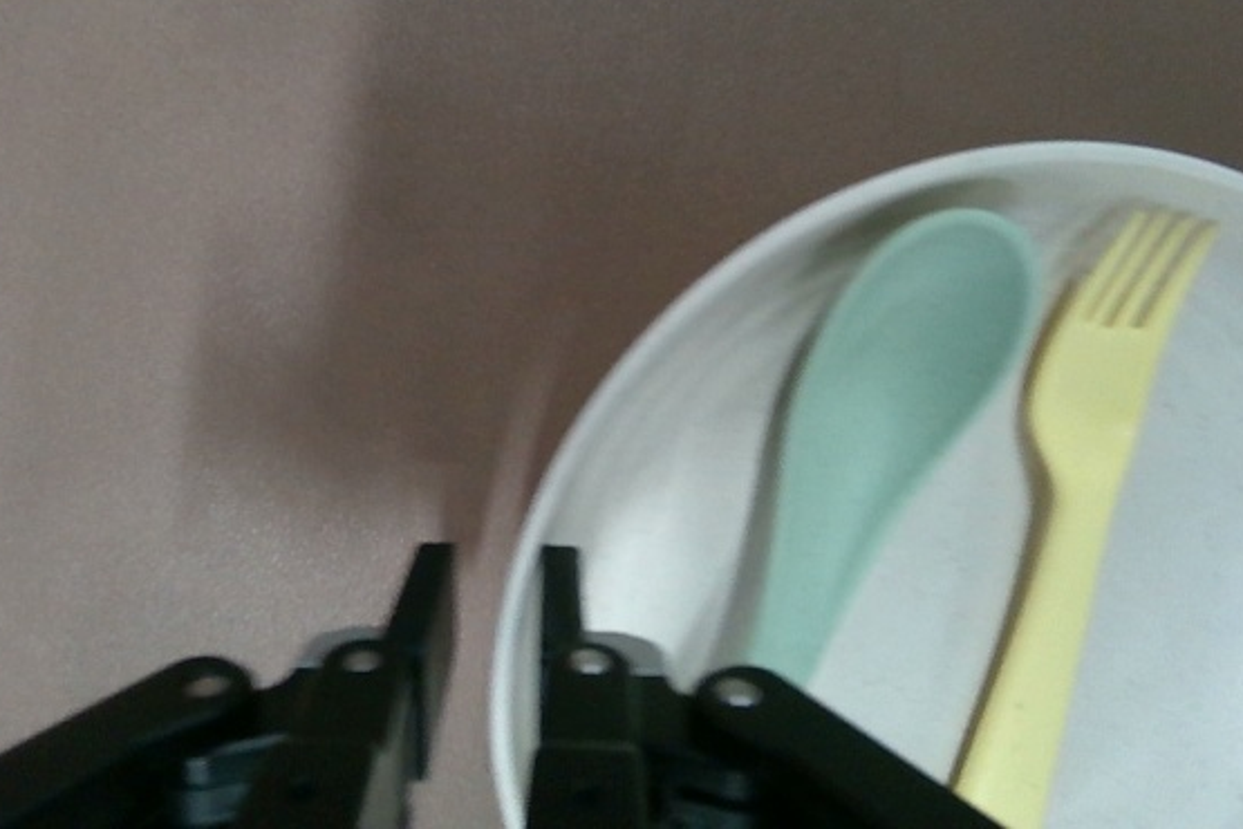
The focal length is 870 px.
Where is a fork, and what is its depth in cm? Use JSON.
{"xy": [1089, 382], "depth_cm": 15.8}
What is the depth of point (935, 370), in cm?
15.8
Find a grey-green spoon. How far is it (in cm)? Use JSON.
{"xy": [926, 330], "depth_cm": 15.6}
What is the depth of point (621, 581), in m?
0.16
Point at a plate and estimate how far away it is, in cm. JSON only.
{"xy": [657, 482], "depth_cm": 16.0}
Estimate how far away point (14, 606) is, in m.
0.17
